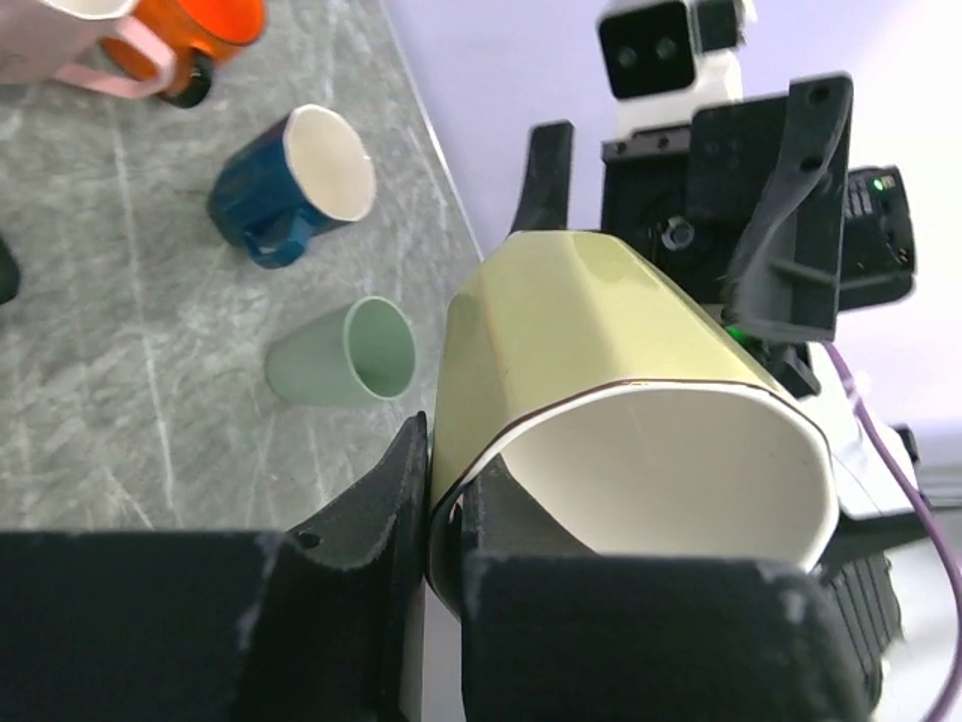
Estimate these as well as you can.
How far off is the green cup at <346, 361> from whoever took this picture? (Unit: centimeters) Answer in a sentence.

The camera sees the green cup at <346, 361> at a depth of 40.2 cm.

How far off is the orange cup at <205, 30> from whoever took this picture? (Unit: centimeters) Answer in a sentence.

The camera sees the orange cup at <205, 30> at a depth of 37.7 cm.

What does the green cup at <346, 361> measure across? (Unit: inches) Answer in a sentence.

Measured across, the green cup at <346, 361> comes to 2.8 in.

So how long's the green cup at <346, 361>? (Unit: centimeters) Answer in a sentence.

Measured end to end, the green cup at <346, 361> is approximately 12.0 cm.

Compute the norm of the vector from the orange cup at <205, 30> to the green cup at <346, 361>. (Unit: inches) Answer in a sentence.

The estimated distance from the green cup at <346, 361> to the orange cup at <205, 30> is 9.2 in.

